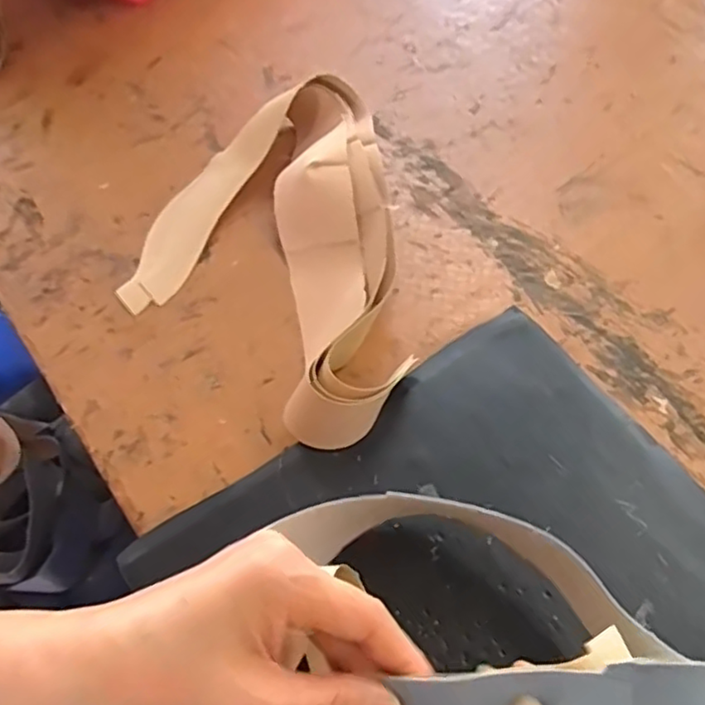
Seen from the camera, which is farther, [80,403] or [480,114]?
[480,114]

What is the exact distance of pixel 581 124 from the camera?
58.9 cm

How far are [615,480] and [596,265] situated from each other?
18.5 centimetres

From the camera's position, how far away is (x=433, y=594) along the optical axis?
365mm

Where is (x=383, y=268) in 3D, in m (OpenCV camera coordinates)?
(0.024, -0.054, 0.462)

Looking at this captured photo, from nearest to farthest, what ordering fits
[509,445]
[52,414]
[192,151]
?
[509,445], [192,151], [52,414]

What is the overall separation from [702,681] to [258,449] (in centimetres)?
30.2

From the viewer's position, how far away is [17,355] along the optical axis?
116.9 centimetres

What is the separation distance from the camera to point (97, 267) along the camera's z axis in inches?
20.90

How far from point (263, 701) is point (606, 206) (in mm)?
460

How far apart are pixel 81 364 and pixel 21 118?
0.872ft

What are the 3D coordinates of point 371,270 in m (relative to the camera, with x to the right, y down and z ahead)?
(0.015, -0.054, 0.475)

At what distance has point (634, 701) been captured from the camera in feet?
0.709

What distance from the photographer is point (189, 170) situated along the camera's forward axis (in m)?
0.578

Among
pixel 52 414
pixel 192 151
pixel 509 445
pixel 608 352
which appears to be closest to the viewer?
pixel 509 445

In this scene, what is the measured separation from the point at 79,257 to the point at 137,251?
0.141 ft

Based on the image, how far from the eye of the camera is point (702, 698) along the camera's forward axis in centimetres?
21.0

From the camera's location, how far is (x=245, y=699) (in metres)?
0.221

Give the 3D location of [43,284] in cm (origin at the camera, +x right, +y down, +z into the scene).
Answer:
(-22.9, -4.6, 52.7)

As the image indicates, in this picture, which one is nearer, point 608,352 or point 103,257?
point 608,352

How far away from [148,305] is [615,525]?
365mm

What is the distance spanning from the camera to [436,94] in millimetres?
615

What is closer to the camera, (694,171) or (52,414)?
(694,171)
